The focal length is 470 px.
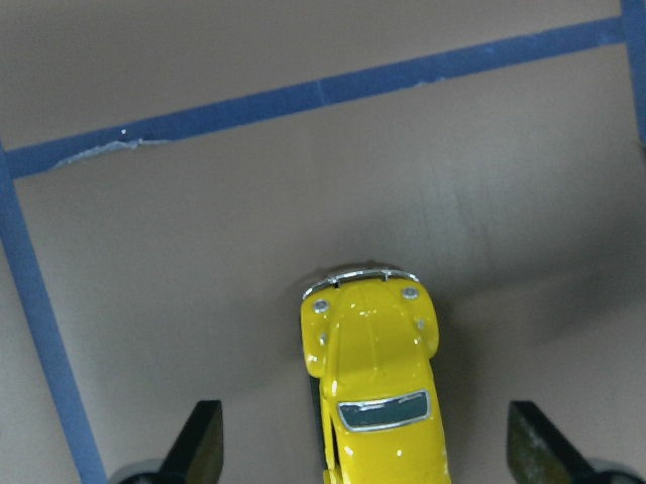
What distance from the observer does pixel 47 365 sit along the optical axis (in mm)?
173

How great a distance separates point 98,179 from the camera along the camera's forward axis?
0.547 ft

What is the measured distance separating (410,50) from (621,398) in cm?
16.6

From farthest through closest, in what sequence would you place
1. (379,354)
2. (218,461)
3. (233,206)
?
(233,206) → (379,354) → (218,461)

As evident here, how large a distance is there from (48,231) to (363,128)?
4.72 inches

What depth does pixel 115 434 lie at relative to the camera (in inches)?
7.03

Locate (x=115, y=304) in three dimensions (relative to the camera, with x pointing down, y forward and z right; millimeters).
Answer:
(23, 173, -78)

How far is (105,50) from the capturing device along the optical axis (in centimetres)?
16.2

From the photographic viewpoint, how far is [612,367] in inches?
7.57

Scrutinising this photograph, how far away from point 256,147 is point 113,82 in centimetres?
5.4

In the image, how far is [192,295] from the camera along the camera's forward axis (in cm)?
17.5

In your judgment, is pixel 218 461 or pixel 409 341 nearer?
pixel 218 461

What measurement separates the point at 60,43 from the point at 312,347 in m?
0.14

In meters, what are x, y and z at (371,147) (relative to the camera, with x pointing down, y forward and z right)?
(-0.035, 0.173, 0.017)

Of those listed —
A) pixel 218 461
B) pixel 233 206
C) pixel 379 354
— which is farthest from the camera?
pixel 233 206

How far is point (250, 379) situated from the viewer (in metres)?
0.18

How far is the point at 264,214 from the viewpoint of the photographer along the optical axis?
0.17 metres

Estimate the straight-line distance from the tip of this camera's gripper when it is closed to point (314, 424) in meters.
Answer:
0.03

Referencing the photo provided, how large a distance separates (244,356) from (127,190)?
2.96 inches

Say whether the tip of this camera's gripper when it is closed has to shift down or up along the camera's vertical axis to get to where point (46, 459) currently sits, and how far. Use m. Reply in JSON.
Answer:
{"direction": "down", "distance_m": 0.025}

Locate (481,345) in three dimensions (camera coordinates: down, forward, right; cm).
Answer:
(4.2, 18.6, 6.2)

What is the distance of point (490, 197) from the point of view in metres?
0.18

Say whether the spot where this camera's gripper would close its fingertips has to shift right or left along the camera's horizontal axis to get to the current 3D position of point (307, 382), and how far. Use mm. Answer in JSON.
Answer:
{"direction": "left", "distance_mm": 20}

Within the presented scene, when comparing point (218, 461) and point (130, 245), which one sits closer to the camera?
point (218, 461)

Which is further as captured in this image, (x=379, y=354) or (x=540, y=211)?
(x=540, y=211)

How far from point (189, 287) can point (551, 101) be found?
0.15m

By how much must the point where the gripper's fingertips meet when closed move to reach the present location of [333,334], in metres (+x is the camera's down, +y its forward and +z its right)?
(-0.028, -0.006, -0.010)
